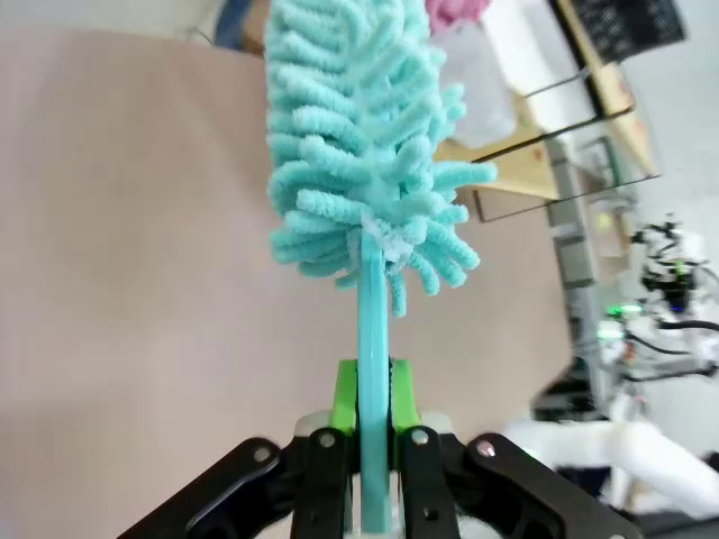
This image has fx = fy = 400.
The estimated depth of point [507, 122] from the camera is 37.5 cm.
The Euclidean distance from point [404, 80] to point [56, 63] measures 38.5 cm.
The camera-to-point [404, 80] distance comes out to 13.0 cm.
